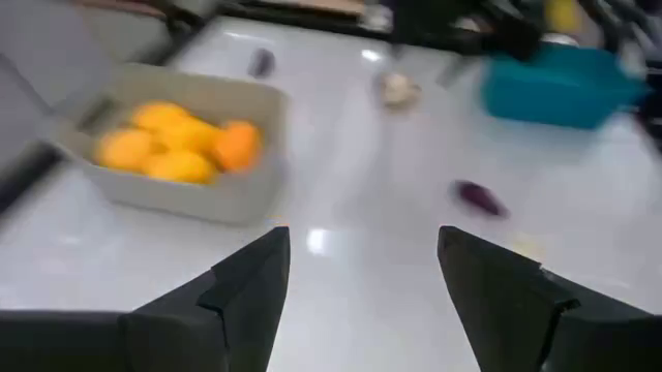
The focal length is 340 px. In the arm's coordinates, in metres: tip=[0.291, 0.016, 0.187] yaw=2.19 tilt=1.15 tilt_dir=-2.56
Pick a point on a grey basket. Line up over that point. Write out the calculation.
Grey basket: pixel (239, 191)
Where the gripper would land: below the picture
Error right in the picture ≈ -0.084 m
Error up in the picture ≈ 0.144 m
Picture right, in the arm's axes = (cos(yaw), sin(yaw)) = (cos(2.19), sin(2.19)) = (-0.580, 0.814)
Picture up, in the arm's axes = (-sin(yaw), cos(yaw)) = (-0.814, -0.580)
Move = error right × picture right + error up × picture up = -0.084 × (-0.580, 0.814) + 0.144 × (-0.814, -0.580) = (-0.068, -0.152) m
Goal = tip + move = (0.291, 0.016) + (-0.068, -0.152) = (0.223, -0.136) m
Distance to move = √((-0.068)² + (-0.152)²) = 0.167 m
Lined up already (within 0.02 m)? 0.167 ≥ 0.02, so no
